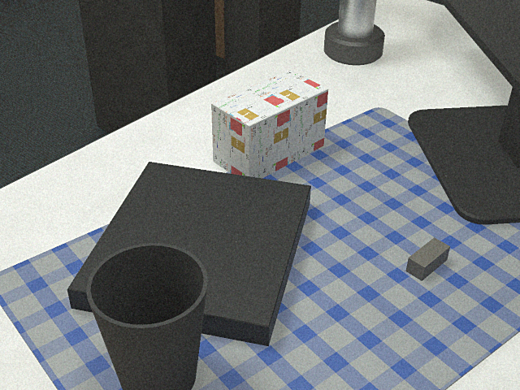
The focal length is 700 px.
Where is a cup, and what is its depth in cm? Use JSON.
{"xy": [150, 299], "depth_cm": 54.8}
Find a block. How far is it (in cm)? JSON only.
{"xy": [427, 258], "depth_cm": 64.4}
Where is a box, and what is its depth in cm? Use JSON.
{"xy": [220, 233], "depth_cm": 65.6}
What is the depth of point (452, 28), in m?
1.101
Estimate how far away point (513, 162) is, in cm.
78.3
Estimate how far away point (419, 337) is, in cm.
59.1
